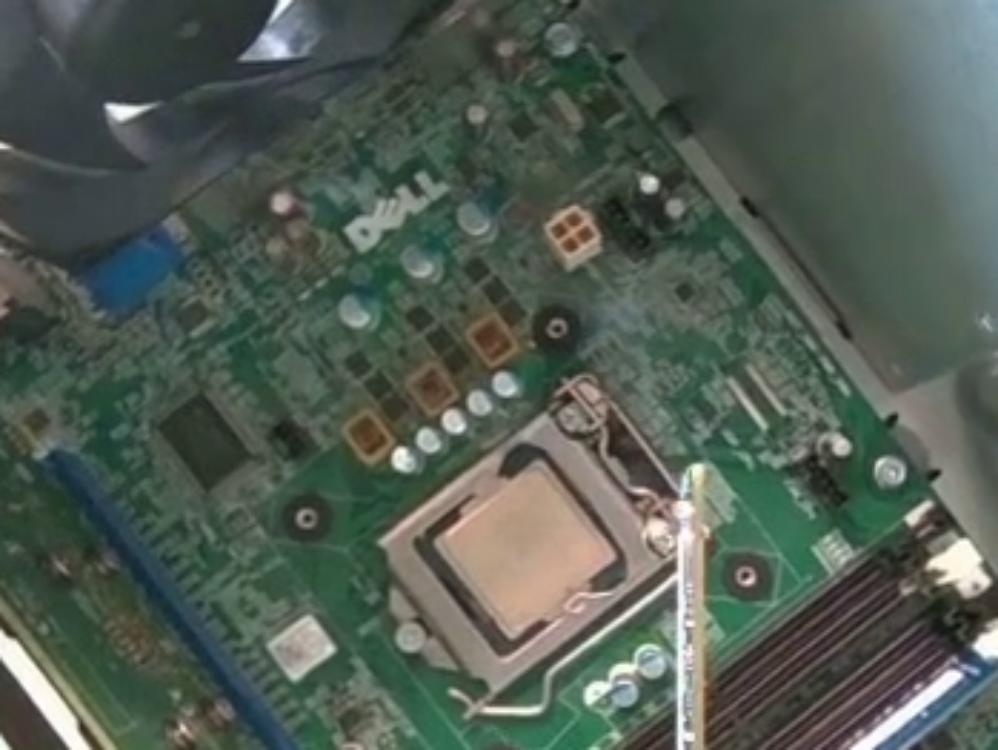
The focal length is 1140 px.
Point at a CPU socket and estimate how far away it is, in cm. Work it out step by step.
Location: (521, 556)
Endpoints: (429, 632), (651, 452)
Size in pixels = sqrt((651 - 429)^2 + (632 - 452)^2) = 286 px
Actual size ≈ 6.8 cm
Distance = focal length * actual size / size in pixels = 1140 * 6.8 / 286 = 27.1 cm
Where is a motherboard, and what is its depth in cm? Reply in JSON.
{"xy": [215, 576], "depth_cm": 26.9}
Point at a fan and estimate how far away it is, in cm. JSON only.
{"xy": [58, 70], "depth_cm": 17.5}
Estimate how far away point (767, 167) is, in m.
0.261
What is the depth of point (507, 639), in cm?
26.7
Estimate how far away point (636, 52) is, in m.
0.281
